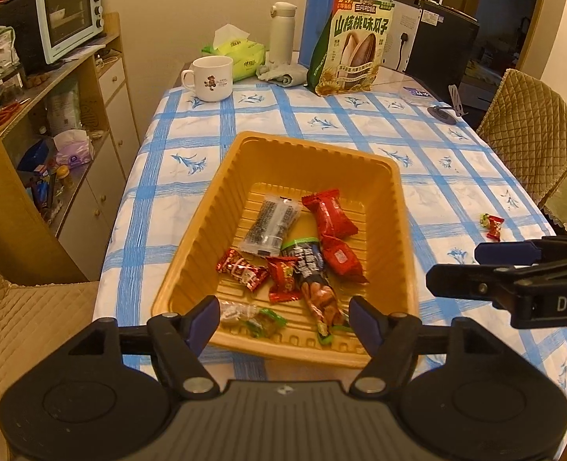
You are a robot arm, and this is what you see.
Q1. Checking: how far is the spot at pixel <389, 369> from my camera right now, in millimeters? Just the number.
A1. 65

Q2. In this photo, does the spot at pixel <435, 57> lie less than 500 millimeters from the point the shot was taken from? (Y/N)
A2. N

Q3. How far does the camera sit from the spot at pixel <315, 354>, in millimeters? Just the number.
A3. 196

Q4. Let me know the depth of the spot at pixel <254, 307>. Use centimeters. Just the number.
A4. 27.6

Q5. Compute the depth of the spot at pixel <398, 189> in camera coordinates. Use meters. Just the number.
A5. 0.325

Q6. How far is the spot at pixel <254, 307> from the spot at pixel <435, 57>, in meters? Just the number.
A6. 1.179

